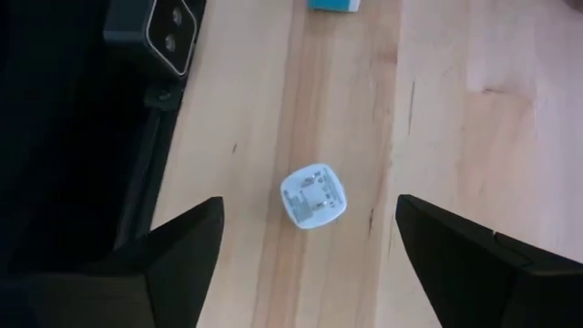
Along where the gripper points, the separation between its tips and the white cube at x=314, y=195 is 4 cm.
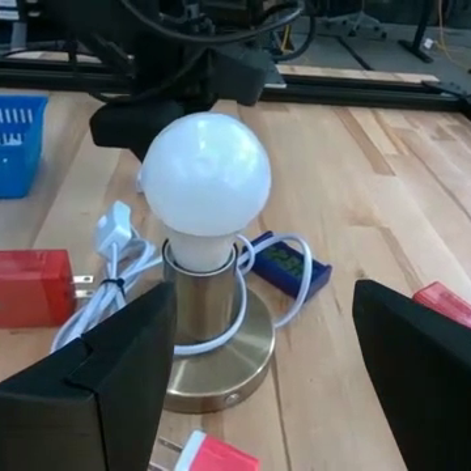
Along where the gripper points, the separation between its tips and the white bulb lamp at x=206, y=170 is 8 cm.
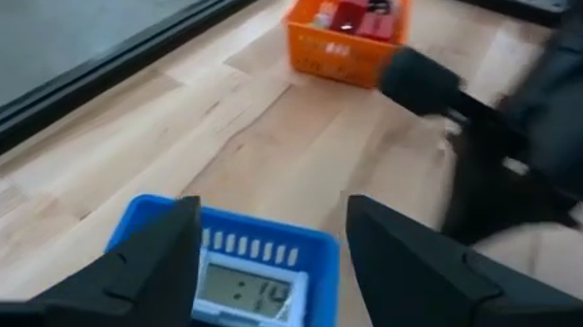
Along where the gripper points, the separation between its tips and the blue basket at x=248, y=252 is 10 cm.
